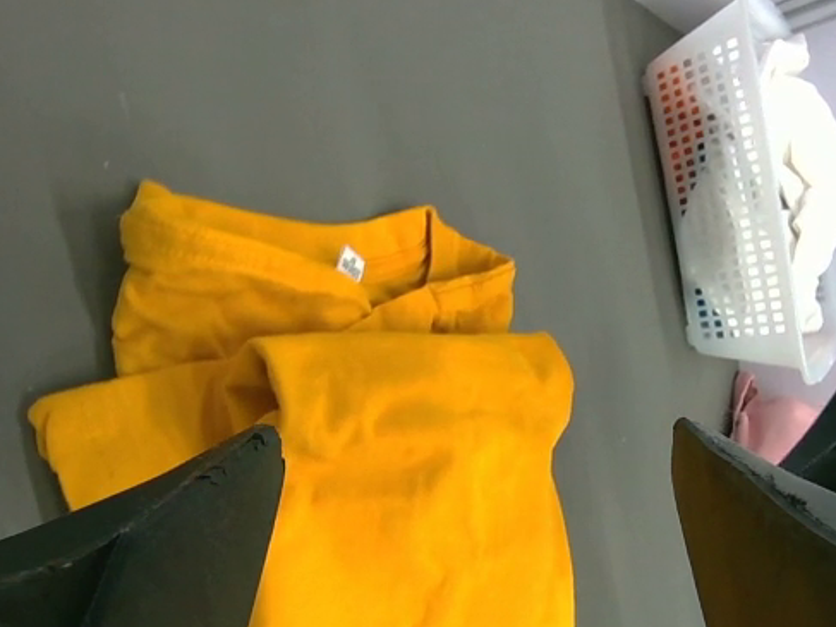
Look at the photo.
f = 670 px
By how much should the gripper move forward to bring its tips level with the small white neck label at (351, 261)?
~4.8 inches
Relative to the gripper, how far over to the left or right is the small white neck label at (351, 261)?
2.0 inches left
